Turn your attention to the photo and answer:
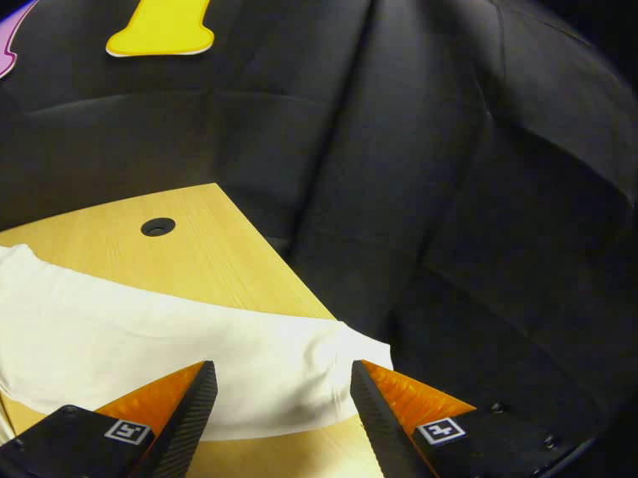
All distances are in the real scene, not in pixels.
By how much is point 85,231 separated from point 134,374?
0.978 feet

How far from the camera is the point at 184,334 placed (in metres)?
0.211

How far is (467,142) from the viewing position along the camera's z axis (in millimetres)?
435

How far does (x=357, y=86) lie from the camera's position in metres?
0.452

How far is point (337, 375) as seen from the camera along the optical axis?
0.204 metres

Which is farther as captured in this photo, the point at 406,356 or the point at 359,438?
the point at 406,356

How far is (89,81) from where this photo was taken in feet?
0.704

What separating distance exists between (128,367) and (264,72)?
0.534 meters

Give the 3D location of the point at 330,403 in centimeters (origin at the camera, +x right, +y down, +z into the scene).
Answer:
(1.4, 14.8, 17.9)

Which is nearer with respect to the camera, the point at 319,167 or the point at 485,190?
the point at 485,190

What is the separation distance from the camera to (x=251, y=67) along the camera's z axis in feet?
1.245

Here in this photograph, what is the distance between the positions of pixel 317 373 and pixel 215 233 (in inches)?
10.30

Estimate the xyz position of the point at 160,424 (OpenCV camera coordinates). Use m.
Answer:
(-0.056, 0.080, 0.065)

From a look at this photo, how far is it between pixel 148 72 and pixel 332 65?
13.56 inches

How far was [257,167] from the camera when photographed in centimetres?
52.7

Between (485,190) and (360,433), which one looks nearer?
(360,433)

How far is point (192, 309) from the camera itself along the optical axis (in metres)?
0.239

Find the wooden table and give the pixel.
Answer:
(213, 251)
